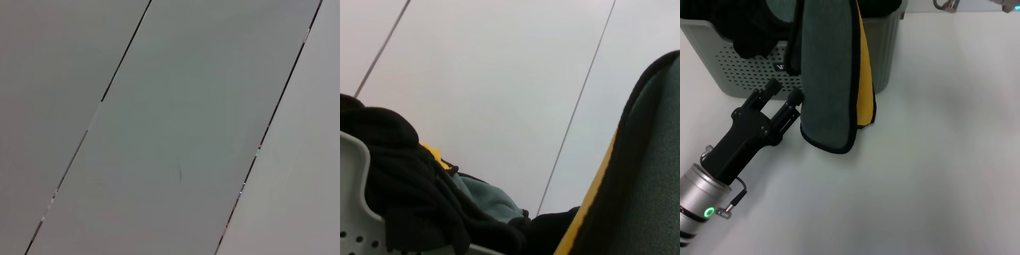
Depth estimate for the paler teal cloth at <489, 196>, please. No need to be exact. About 430 millimeters.
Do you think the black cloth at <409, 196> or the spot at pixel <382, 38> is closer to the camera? The black cloth at <409, 196>.
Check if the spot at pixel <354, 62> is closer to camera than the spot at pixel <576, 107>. Yep.
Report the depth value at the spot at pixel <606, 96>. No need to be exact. About 728 millimeters.
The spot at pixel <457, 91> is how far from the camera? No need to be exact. About 493 millimeters.
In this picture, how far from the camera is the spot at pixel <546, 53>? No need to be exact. About 604 millimeters.
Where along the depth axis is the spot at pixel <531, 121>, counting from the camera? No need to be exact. About 591 millimeters.
